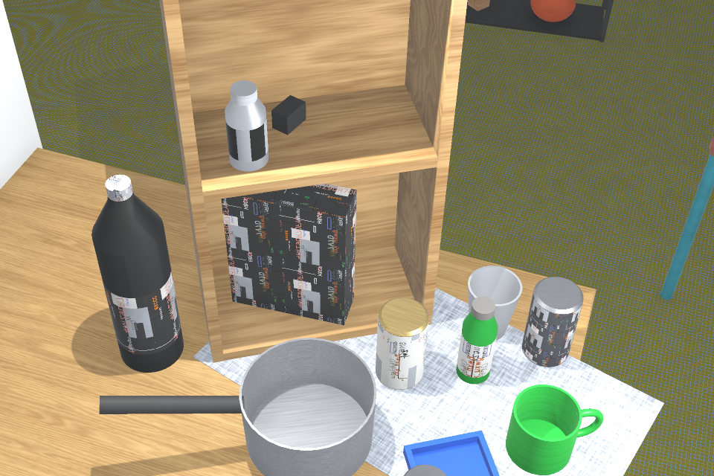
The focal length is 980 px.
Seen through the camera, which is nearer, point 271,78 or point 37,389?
point 271,78

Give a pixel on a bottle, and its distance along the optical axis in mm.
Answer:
(246, 128), 1122 mm

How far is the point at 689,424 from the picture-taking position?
2045 mm

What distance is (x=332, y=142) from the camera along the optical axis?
3.966ft

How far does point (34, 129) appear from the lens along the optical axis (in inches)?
65.39

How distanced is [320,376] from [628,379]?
1.03 m

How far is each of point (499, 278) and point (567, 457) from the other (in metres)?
0.27

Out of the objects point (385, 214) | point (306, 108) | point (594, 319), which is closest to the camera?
point (306, 108)

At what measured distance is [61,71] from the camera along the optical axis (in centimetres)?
287.1

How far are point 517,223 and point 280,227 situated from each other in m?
1.27

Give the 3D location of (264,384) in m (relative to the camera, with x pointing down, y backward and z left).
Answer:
(0.193, -1.296, 0.122)

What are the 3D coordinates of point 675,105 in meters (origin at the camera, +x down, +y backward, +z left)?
(-0.379, -2.811, -0.911)

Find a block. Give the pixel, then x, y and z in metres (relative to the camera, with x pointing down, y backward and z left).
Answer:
(288, 114), at (-0.150, -1.201, 0.083)

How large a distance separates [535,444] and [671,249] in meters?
1.34

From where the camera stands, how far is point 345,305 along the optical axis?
1.37 m

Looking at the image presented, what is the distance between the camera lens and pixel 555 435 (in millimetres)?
1287

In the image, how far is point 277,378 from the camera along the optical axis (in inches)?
51.57

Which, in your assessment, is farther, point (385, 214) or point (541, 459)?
point (385, 214)

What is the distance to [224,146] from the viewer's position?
3.934 ft
